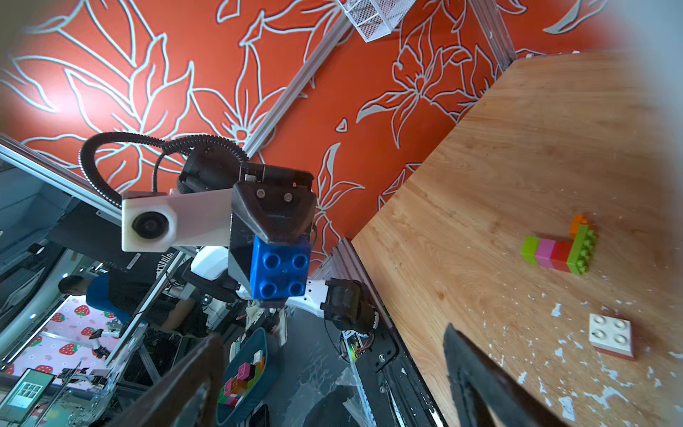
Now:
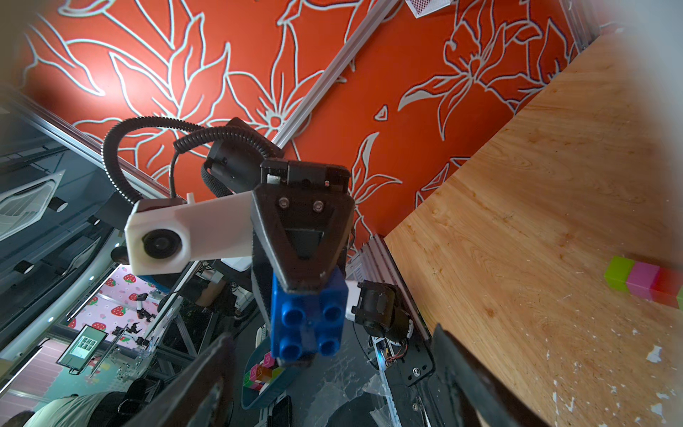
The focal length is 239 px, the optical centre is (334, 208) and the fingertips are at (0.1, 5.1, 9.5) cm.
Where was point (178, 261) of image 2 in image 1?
[164, 241]
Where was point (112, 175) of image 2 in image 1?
[92, 178]
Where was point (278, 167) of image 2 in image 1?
[254, 168]
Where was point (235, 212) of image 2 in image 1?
[218, 201]
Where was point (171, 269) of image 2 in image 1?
[158, 249]
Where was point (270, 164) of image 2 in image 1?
[248, 165]
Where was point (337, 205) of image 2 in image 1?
[303, 196]
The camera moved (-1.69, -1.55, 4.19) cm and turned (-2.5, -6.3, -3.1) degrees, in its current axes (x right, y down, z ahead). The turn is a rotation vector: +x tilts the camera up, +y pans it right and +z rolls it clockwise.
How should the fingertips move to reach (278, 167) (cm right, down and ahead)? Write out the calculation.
Match in image 1: (254, 168)
Lens distortion: small, but non-square pixels can throw off triangulation
Depth by eye ≈ 16.3 cm
Right of the camera ≈ -3.8 cm
Down from the camera ≈ -2.6 cm
Offset = (right, down, depth) − fingertips = (-3.8, -2.6, 16.3) − (0.1, 5.1, 9.5) = (-3.9, -7.7, 6.8) cm
Between the fingers? no
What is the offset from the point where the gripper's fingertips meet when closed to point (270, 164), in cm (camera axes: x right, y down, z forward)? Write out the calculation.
Match in image 1: (248, 165)
Lens distortion: small, but non-square pixels can throw off triangulation
Depth by eye ≈ 16.2 cm
Right of the camera ≈ -4.3 cm
Down from the camera ≈ -2.8 cm
Offset = (right, down, depth) − fingertips = (-4.3, -2.8, 16.2) − (0.1, 5.1, 9.5) = (-4.4, -7.9, 6.7) cm
Between the fingers? no
